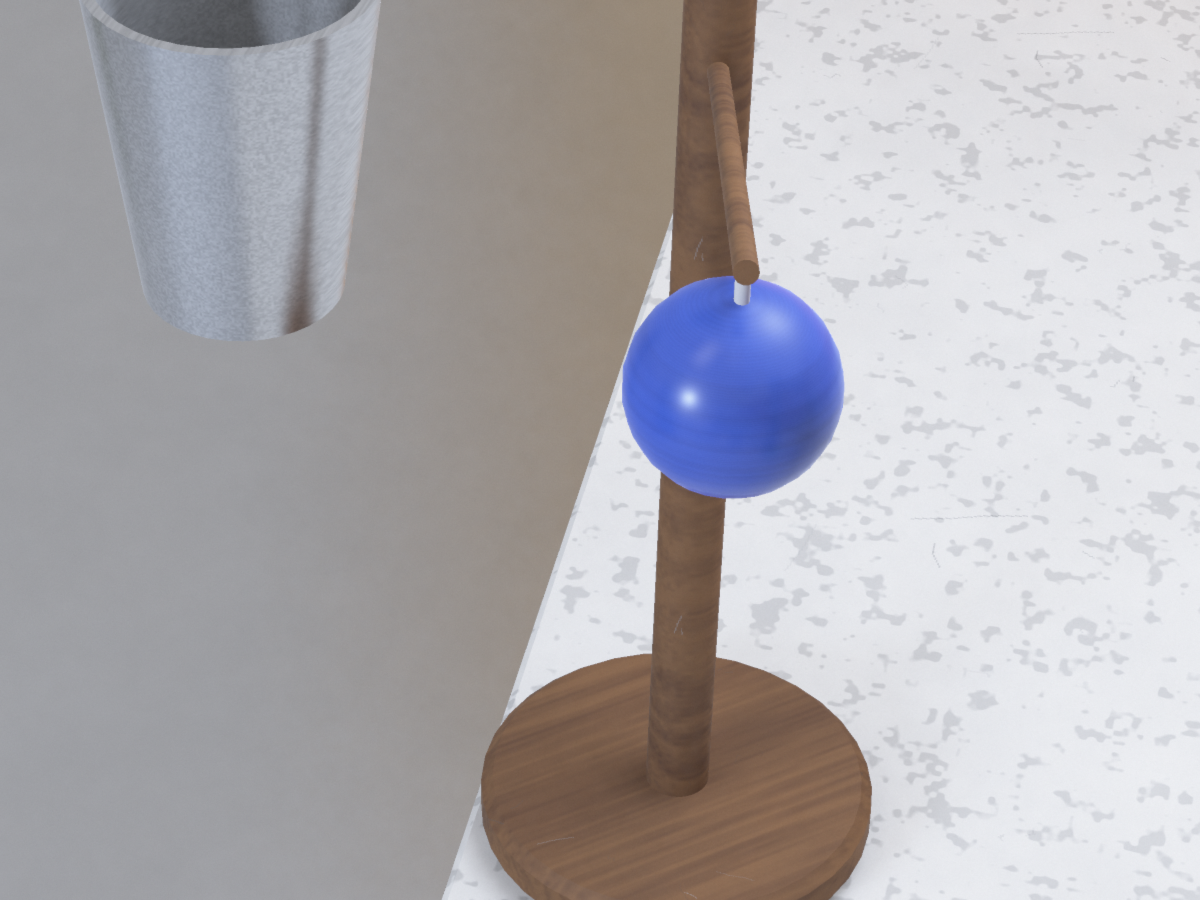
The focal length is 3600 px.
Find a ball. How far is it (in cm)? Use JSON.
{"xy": [732, 388], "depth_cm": 67.1}
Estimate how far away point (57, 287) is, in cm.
221.4
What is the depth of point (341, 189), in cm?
86.5
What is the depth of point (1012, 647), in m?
1.012
